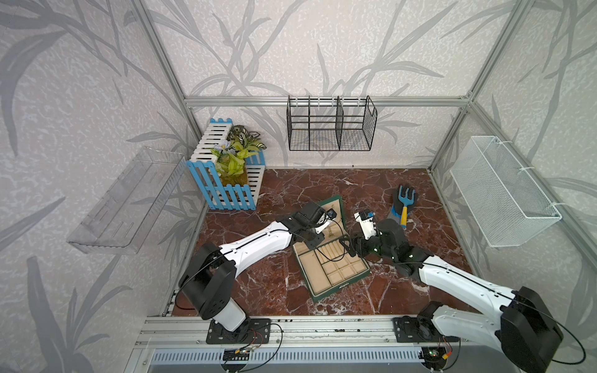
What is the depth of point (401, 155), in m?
1.223
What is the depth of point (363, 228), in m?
0.732
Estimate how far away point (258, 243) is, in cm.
52.2
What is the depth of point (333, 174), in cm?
120.6
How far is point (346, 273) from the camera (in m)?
0.830
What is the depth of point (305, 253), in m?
0.869
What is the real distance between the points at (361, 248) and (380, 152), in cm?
65.4
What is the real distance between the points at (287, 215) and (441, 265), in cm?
41.0
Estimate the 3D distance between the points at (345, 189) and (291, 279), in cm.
50.0
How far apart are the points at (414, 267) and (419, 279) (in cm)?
3.7
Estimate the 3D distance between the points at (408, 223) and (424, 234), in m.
0.077
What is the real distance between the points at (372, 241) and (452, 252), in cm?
44.8
